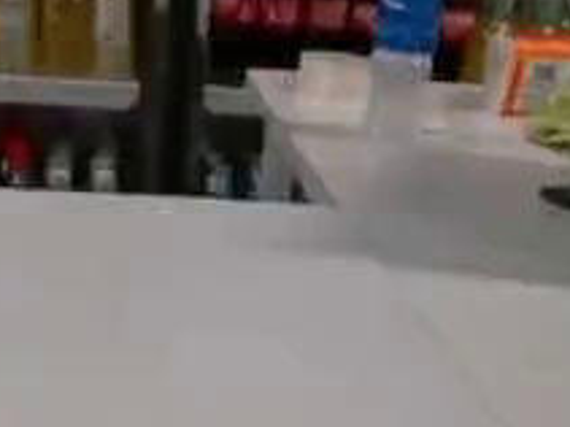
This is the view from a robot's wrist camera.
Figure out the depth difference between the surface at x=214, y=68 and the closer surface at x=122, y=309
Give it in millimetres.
It's 876mm farther away.
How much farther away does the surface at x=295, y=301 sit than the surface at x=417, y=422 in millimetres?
119mm more distance.
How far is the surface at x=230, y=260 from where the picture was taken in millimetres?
602mm.
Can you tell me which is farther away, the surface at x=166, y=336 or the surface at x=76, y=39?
The surface at x=76, y=39 is farther.
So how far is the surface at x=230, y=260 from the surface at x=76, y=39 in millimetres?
They're about 869mm apart.
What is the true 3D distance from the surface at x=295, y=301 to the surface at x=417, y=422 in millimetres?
The distance is about 141mm.
